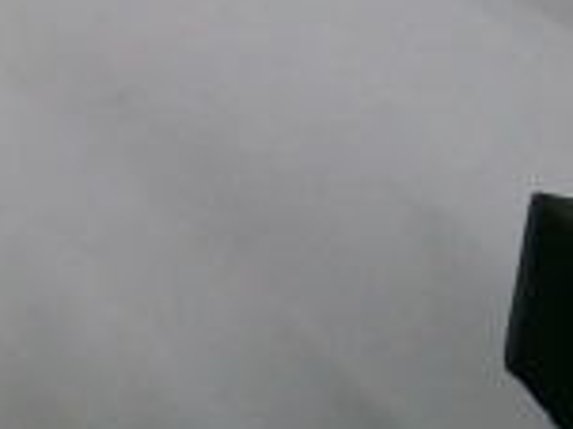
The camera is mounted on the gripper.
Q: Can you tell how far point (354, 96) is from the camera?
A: Approx. 0.160m
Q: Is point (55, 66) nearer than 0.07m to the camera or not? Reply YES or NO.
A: NO
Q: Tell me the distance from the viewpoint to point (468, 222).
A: Approx. 0.146m
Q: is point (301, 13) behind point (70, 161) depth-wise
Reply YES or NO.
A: YES
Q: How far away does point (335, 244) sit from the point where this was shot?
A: Approx. 0.141m
